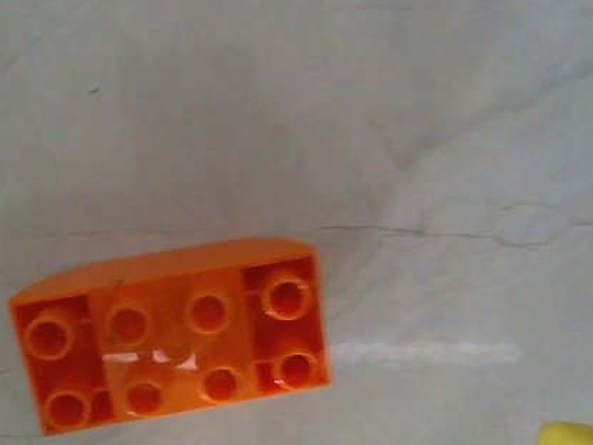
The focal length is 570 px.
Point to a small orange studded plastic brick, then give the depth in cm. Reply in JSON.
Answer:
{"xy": [173, 355], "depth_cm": 11.5}

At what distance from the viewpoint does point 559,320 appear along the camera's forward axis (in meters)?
0.154

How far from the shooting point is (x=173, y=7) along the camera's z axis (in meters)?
0.120

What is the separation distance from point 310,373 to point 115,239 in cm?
5.4

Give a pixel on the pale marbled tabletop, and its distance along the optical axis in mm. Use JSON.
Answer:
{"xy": [224, 55], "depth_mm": 124}

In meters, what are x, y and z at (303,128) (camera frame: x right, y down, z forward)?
(0.001, -0.021, 0.130)

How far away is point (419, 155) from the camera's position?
0.449 feet

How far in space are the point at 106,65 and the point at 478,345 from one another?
11.5 centimetres

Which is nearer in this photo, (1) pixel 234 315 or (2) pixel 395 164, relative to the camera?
(1) pixel 234 315

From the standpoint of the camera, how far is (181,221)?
129 mm

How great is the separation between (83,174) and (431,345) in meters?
0.096

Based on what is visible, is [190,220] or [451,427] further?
[451,427]

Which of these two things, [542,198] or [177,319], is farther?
[542,198]

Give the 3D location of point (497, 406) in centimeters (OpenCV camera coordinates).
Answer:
(5.4, 5.0, 15.6)

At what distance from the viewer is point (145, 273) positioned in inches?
4.52

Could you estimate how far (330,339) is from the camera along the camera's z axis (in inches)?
5.62

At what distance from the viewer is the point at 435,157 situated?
0.452 feet

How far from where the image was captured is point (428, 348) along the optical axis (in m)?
0.148
